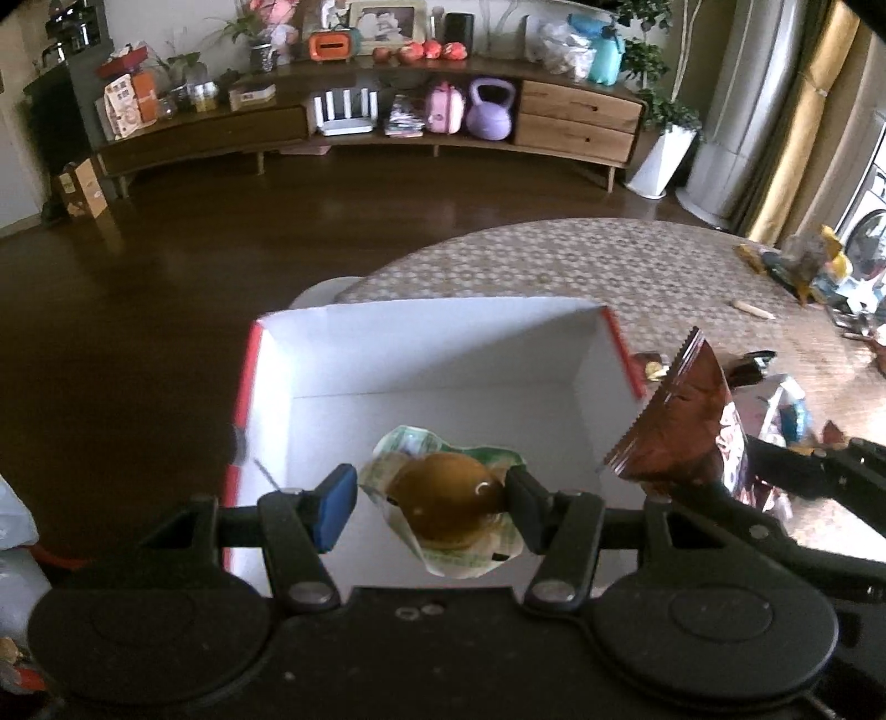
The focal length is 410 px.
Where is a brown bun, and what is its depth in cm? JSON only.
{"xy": [450, 498], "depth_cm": 13.4}
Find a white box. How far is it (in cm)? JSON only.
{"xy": [533, 376], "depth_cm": 38.6}
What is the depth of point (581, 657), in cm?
4.6
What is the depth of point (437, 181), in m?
1.560
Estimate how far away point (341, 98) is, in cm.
145.3
